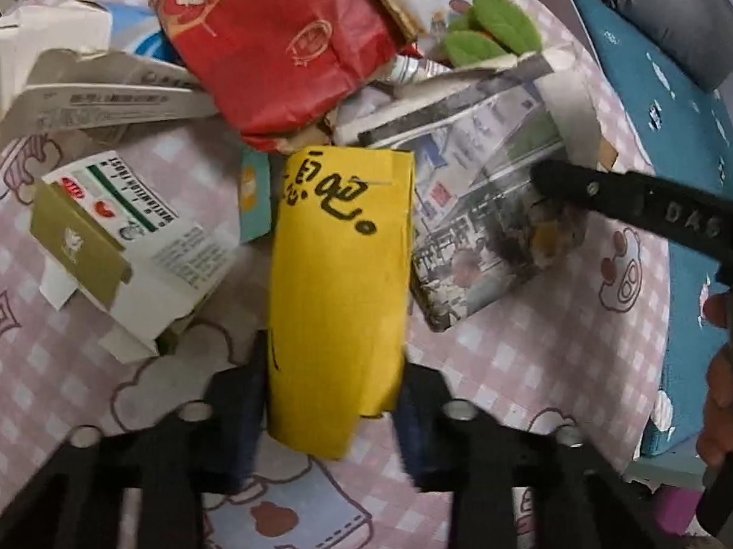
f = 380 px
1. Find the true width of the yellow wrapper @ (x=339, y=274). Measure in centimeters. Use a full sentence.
The real-world width of the yellow wrapper @ (x=339, y=274) is close to 3.5 cm.
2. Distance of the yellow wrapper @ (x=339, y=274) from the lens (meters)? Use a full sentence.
The depth of the yellow wrapper @ (x=339, y=274) is 0.091 m.
